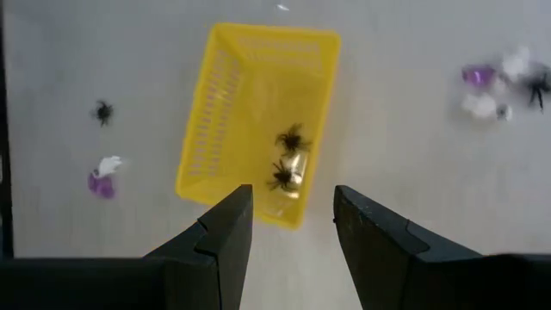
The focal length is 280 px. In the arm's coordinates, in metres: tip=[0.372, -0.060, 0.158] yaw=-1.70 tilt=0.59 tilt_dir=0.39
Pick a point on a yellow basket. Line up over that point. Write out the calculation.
Yellow basket: pixel (225, 113)
Going straight down, the gripper lands at: (340, 197)
Gap right in the picture ≈ -0.105 m
Gap up in the picture ≈ 0.082 m
Picture right, in the arm's axes = (cos(yaw), sin(yaw)) = (cos(-1.70), sin(-1.70)) = (-0.129, -0.992)
Picture up, in the arm's axes = (-sin(yaw), cos(yaw)) = (0.992, -0.129)
Move = gap right × picture right + gap up × picture up = -0.105 × (-0.129, -0.992) + 0.082 × (0.992, -0.129) = (0.095, 0.094) m
Target = tip + move = (0.372, -0.060) + (0.095, 0.094) = (0.467, 0.034) m
Distance to move = √(0.095² + 0.094²) = 0.134 m
Lined up to begin with (within 0.02 m)? 0.134 ≥ 0.02, so no
